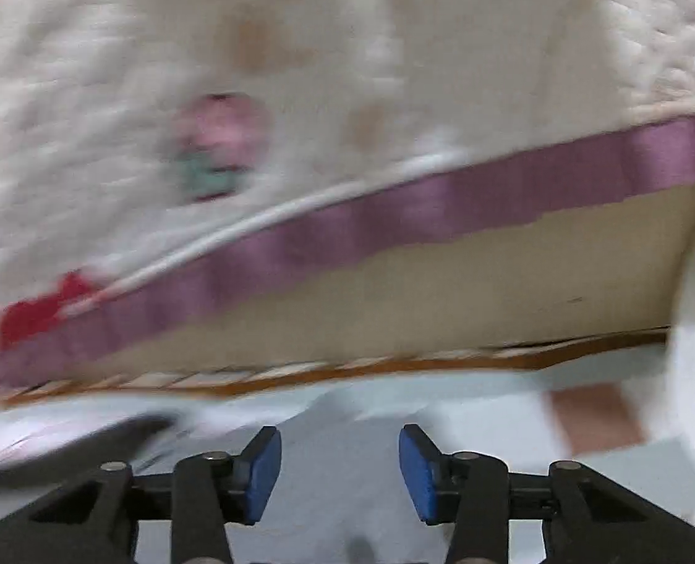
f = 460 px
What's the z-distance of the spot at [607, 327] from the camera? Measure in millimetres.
That's 309 mm.
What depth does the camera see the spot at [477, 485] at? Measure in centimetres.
About 8.2 cm.
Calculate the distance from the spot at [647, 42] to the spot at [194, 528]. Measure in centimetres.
That's roughly 28.4 cm.
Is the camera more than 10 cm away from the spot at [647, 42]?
yes
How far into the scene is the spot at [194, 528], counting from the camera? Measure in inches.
I'd say 2.5 in.
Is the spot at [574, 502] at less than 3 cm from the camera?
no
